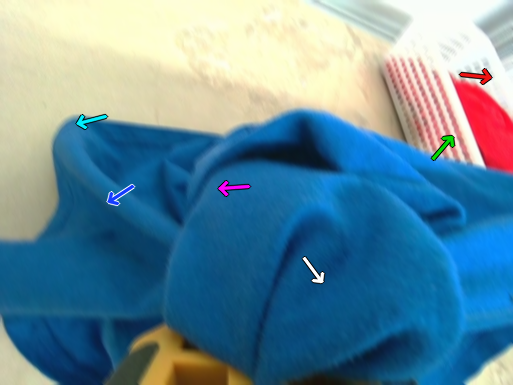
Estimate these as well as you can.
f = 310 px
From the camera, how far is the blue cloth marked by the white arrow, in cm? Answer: Roughly 5.9 centimeters.
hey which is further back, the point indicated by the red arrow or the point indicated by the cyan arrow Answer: The point indicated by the red arrow.
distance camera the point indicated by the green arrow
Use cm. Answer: Roughly 43.6 centimeters.
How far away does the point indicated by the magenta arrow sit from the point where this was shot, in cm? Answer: Roughly 7.6 centimeters.
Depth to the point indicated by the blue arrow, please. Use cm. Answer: Roughly 20.1 centimeters.
